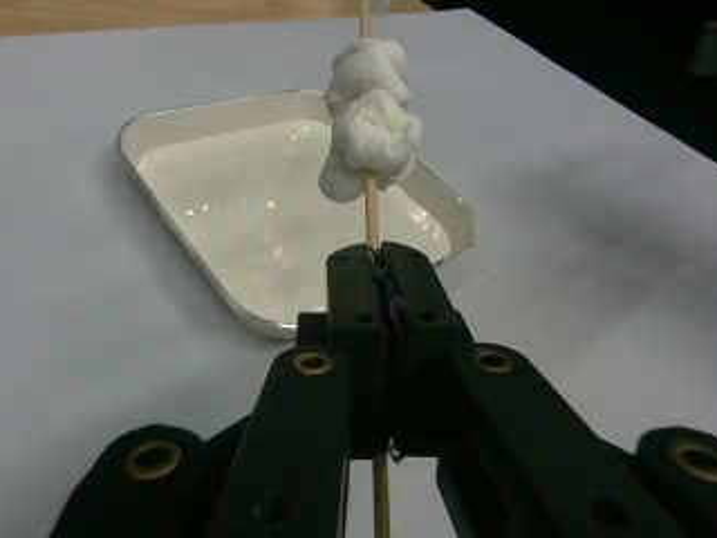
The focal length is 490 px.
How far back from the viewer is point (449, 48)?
474mm

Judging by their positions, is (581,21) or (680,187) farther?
(581,21)

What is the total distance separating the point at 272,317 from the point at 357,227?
0.079 metres

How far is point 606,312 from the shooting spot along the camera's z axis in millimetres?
277

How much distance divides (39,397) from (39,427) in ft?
0.035

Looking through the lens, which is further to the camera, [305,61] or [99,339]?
[305,61]

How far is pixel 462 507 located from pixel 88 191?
223mm

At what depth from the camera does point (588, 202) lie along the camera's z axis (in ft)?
1.156

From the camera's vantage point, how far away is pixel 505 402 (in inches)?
2.50

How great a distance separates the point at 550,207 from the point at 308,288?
0.194 metres

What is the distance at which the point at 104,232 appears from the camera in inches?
8.34

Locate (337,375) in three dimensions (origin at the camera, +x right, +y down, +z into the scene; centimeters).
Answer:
(-0.3, 1.5, 6.8)

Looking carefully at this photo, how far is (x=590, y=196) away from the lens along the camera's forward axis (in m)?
0.360

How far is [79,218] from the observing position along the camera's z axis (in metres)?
0.213

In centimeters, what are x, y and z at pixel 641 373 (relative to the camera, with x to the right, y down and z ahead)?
(14.2, 5.2, 25.3)

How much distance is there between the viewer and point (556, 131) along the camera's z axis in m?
0.417

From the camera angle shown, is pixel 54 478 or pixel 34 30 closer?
pixel 54 478
